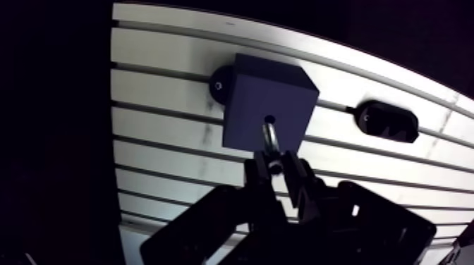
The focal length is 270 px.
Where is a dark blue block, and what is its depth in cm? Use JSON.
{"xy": [269, 99], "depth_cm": 23.0}
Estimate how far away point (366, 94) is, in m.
0.297
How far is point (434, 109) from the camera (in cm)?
30.1
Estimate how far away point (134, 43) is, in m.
0.275
